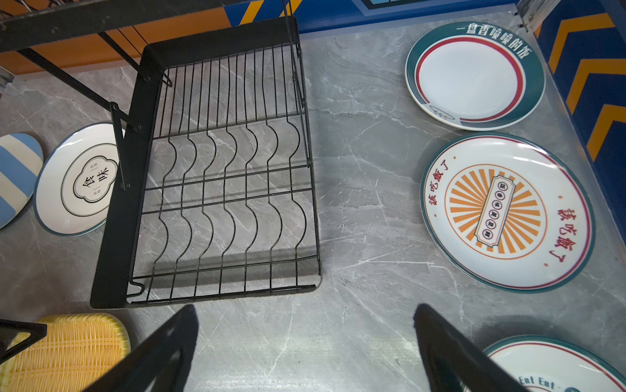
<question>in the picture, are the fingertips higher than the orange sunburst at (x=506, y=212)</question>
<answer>no</answer>
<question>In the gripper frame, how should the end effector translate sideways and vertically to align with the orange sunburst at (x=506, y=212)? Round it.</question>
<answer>right 28 centimetres and down 7 centimetres</answer>
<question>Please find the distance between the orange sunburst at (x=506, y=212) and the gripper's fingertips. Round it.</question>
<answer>about 35 centimetres</answer>
